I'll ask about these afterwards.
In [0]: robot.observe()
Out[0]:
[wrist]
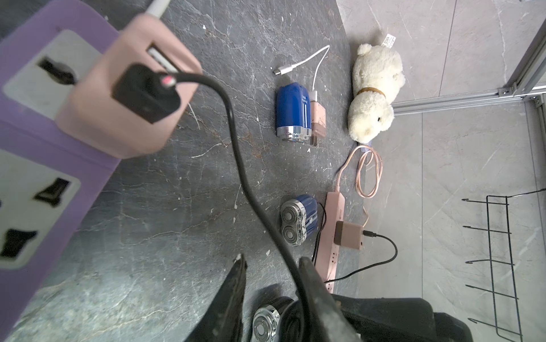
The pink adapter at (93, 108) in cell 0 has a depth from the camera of 5.1 cm.
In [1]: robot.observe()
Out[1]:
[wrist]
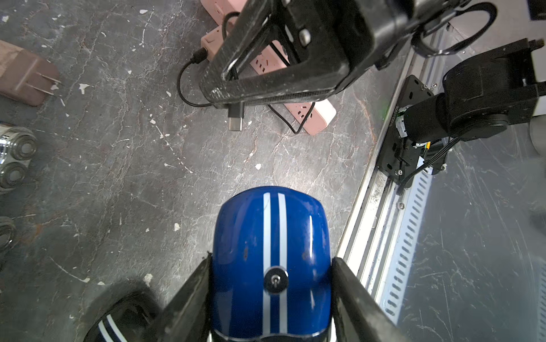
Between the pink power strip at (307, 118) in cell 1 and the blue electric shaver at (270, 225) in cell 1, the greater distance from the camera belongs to the pink power strip.
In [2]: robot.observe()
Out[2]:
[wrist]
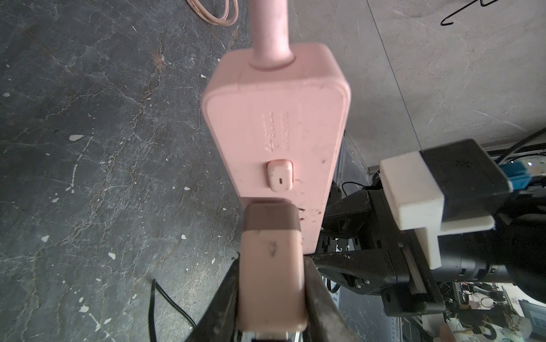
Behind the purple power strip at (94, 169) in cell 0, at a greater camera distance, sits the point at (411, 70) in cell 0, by 52.9 cm.
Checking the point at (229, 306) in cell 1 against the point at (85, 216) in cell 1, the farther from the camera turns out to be the point at (85, 216) in cell 1.
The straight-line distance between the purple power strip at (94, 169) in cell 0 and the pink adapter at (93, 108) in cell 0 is 5.0 cm.
